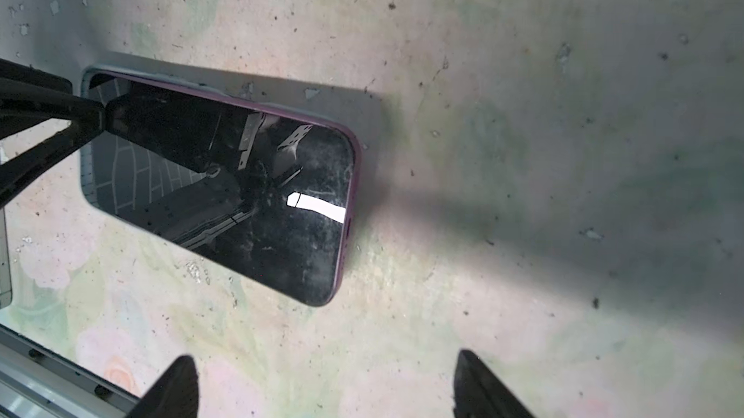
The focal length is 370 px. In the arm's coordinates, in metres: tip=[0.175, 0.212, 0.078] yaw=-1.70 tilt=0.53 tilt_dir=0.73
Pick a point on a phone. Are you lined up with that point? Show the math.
Phone: pixel (230, 174)
Spot straight below the gripper: (378, 272)
Offset right in the image ≈ -0.061 m
Offset up in the image ≈ 0.037 m
Image right, in the arm's axes = (cos(yaw), sin(yaw)) = (cos(-1.70), sin(-1.70)) = (-0.129, -0.992)
Image up, in the arm's axes = (-sin(yaw), cos(yaw)) = (0.992, -0.129)
Move = offset right × image right + offset up × image up = -0.061 × (-0.129, -0.992) + 0.037 × (0.992, -0.129) = (0.045, 0.056) m
Target = tip + move = (0.175, 0.212) + (0.045, 0.056) = (0.220, 0.268) m
Length of the move = √(0.045² + 0.056²) = 0.072 m
Lined up (within 0.02 m)? 0.072 ≥ 0.02, so no
